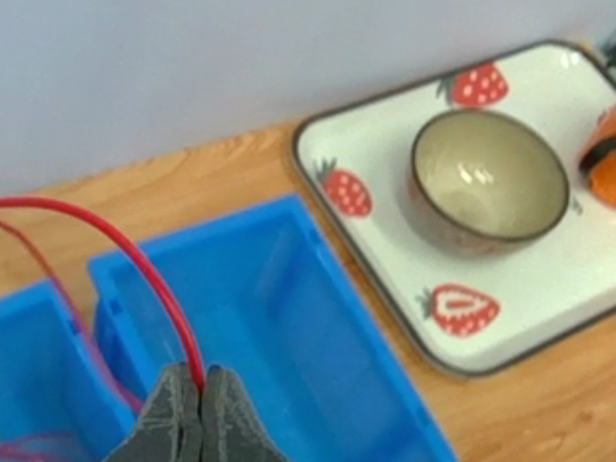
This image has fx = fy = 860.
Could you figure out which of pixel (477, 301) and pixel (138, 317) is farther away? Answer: pixel (477, 301)
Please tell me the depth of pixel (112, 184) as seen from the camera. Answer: around 688 millimetres
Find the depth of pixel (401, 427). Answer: around 531 millimetres
